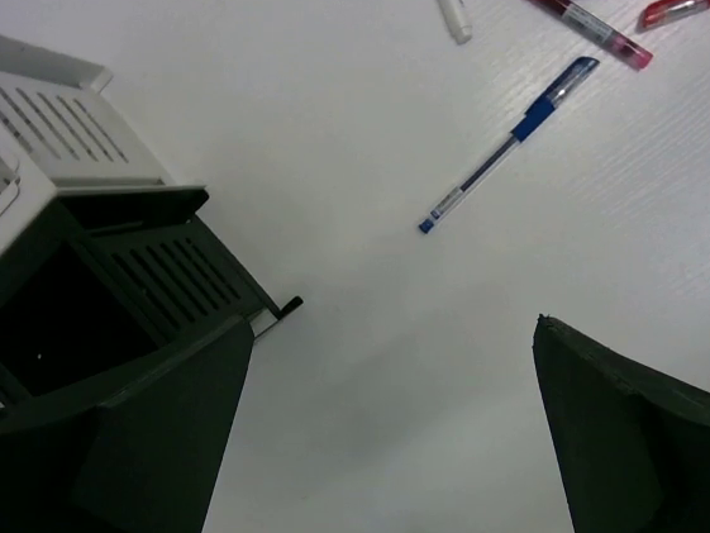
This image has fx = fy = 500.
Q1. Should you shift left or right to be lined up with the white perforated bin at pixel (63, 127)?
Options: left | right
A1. left

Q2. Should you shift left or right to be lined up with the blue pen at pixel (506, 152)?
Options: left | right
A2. right

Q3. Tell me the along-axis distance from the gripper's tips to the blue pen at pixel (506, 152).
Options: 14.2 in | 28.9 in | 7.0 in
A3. 7.0 in

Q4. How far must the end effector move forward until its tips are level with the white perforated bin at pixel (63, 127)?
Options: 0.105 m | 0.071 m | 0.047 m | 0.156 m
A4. 0.156 m

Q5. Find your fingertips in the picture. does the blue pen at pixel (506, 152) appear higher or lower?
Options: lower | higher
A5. higher

